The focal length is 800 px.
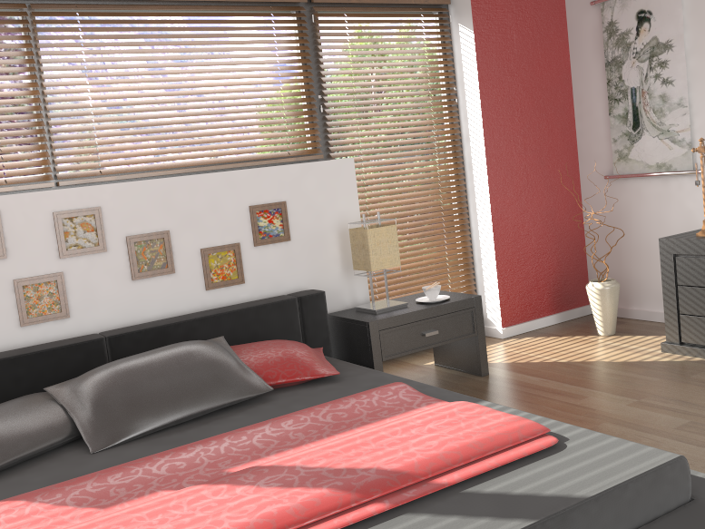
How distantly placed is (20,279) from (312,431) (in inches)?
61.6

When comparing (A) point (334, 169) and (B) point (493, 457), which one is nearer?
(B) point (493, 457)

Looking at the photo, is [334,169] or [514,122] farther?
[514,122]

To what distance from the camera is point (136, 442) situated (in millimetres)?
2766

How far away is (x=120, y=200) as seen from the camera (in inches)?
141

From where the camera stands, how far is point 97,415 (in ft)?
9.20

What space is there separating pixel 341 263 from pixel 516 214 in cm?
136

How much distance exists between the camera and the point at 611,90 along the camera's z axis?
4930 mm

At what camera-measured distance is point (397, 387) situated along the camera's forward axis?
289cm

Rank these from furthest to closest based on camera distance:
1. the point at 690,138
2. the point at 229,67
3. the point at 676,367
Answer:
the point at 690,138
the point at 229,67
the point at 676,367

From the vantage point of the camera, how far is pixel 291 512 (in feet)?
6.36

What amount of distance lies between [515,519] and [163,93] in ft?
9.38

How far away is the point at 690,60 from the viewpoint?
176 inches

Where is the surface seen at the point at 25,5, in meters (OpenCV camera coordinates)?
(-1.47, -1.16, 3.61)

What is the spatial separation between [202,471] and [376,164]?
2633mm

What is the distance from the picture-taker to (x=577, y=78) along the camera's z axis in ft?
16.9

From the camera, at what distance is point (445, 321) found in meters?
4.04

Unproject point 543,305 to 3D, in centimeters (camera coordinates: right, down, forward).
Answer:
(123, 26, 515)

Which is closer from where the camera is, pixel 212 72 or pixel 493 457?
pixel 493 457

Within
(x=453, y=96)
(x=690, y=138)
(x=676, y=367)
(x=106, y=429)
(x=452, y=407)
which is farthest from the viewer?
(x=453, y=96)

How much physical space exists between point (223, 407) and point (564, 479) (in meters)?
1.44

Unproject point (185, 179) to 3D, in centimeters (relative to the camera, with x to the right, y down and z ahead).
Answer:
(-78, -40, 375)

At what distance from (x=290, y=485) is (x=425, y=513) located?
1.20 feet
